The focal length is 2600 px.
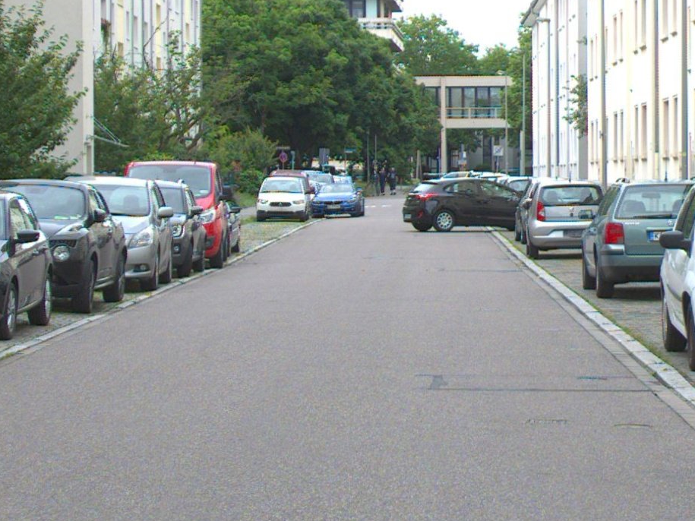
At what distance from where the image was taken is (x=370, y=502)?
38.8ft

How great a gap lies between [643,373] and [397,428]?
501 cm

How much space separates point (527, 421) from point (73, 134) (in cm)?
4518

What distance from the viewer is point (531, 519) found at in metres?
11.4

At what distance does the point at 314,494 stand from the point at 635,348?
11.0 metres

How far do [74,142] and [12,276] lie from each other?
35210 millimetres

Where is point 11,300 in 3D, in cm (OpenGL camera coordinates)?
(-328, -39, -2564)

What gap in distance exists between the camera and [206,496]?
12078 millimetres

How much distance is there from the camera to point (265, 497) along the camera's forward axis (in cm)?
1205

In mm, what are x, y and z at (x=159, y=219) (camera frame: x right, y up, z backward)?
(-2683, 571, -37207)

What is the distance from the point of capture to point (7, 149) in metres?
56.6

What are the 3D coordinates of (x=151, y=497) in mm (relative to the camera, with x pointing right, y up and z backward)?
(-907, -1088, -12153)

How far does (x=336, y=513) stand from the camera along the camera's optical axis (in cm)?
1148

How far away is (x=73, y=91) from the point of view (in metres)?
60.1

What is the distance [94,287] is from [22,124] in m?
23.5

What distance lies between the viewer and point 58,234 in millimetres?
26650

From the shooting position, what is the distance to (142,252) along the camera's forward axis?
1338 inches
